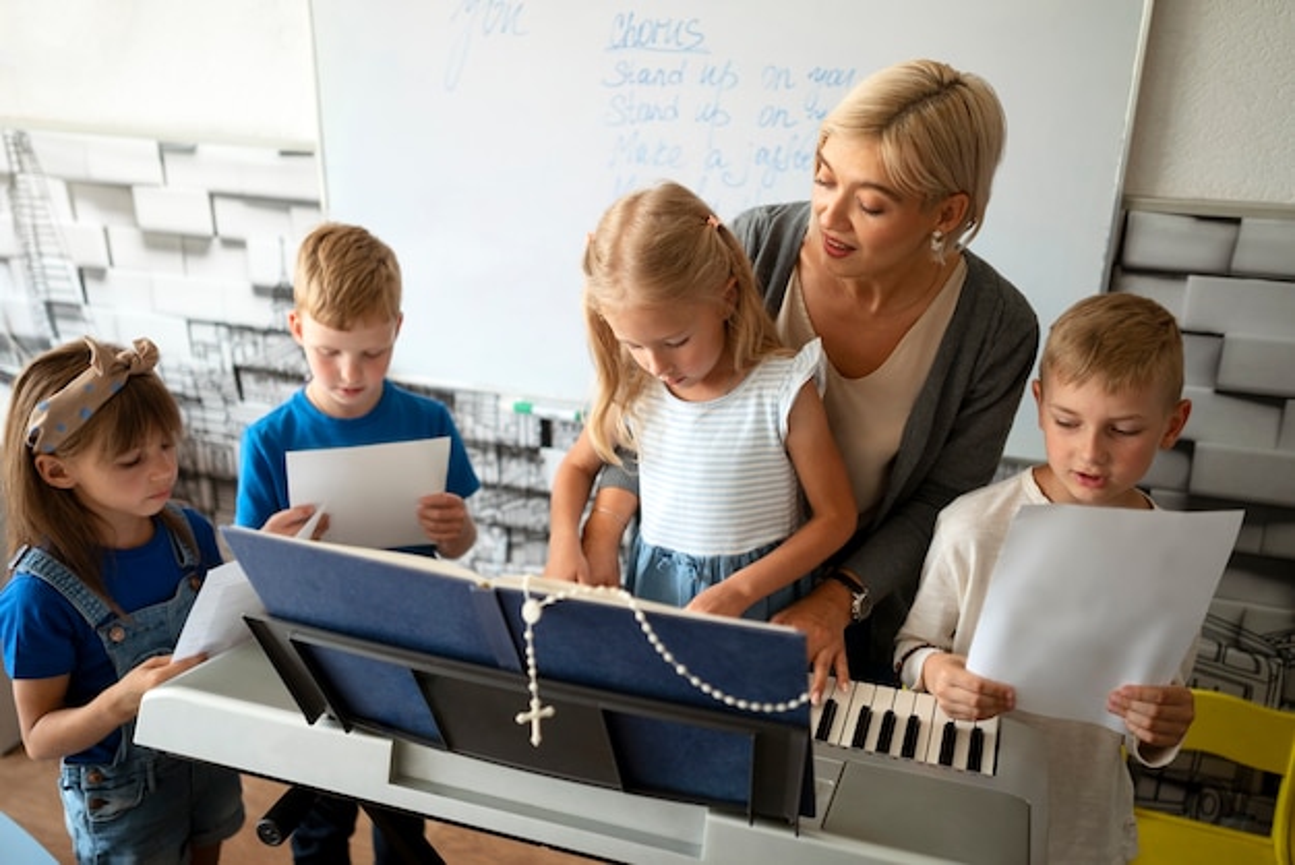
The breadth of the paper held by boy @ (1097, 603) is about 20 cm.
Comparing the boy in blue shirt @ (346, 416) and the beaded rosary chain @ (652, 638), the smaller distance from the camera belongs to the beaded rosary chain.
